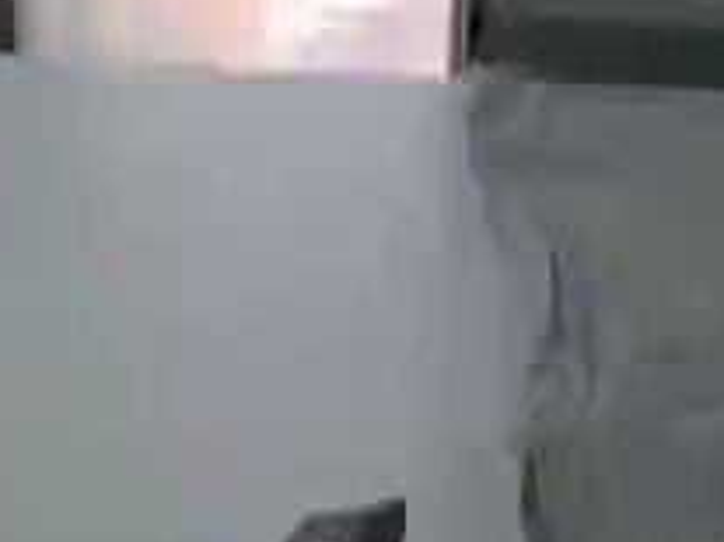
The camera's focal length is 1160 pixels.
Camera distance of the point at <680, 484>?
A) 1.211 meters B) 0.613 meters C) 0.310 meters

C

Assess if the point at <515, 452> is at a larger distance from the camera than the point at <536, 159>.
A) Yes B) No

B

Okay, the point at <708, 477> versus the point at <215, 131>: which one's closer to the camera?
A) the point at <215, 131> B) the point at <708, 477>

B

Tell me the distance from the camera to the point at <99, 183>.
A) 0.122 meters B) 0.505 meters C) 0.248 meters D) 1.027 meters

B

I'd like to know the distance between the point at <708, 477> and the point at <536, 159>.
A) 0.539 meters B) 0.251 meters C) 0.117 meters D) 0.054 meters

B

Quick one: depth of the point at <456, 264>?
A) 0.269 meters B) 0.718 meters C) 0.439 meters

C

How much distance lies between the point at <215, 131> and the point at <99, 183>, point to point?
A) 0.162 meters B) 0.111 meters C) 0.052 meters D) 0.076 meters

D

